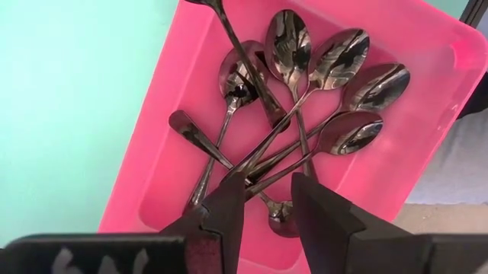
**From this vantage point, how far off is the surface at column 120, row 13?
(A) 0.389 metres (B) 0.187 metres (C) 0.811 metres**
(B)

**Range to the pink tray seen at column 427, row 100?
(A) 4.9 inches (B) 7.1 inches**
(B)

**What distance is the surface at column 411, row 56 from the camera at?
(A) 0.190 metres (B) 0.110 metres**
(A)

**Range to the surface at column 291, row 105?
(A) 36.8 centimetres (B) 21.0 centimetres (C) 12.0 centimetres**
(B)

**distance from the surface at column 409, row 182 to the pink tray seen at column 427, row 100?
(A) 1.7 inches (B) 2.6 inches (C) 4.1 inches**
(B)

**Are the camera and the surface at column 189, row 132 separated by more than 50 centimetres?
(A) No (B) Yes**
(A)

